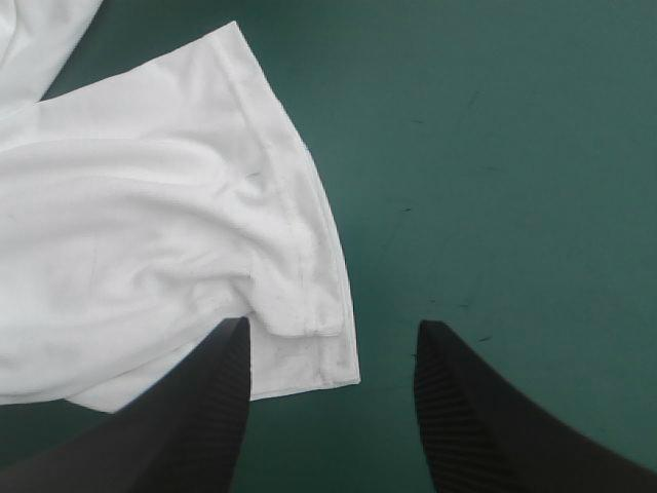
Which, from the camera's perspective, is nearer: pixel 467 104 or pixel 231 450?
pixel 231 450

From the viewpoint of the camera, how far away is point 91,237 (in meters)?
0.309

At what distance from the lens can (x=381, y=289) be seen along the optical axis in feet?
1.027

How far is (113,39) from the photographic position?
12.67 inches

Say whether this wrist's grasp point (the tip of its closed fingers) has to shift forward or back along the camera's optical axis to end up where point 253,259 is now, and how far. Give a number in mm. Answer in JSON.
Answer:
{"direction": "forward", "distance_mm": 186}

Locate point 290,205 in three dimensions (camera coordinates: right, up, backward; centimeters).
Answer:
(-2.3, 1.0, -31.0)

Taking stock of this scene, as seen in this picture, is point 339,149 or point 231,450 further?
point 339,149

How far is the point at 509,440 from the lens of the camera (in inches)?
2.85

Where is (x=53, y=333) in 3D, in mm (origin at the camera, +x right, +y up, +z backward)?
(-164, -66, -306)

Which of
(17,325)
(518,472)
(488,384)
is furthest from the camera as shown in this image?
(17,325)

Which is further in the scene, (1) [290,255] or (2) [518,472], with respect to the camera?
(1) [290,255]

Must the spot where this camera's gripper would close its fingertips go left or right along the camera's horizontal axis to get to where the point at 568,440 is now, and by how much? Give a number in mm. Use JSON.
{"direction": "right", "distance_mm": 33}

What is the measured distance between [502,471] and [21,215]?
1.044 ft

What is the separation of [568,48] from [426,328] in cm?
28.0

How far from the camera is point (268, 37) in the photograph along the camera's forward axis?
0.323 metres

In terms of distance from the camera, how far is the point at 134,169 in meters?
0.313

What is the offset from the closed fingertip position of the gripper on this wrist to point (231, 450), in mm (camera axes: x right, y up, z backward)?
(-21, -15, 17)

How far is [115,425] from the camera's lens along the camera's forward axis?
2.96 inches

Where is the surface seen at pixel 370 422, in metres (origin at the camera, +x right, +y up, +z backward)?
(0.026, -0.121, -0.309)

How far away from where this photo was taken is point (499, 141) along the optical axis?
319 millimetres

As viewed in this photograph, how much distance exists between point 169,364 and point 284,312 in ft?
0.251

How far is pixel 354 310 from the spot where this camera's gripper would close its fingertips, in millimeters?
192

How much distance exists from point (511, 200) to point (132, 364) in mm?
252

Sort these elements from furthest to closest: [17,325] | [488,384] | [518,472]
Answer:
[17,325]
[488,384]
[518,472]

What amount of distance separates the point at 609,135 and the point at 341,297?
0.642ft

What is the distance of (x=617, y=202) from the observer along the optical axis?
31.7 centimetres

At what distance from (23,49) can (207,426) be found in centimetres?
31.5
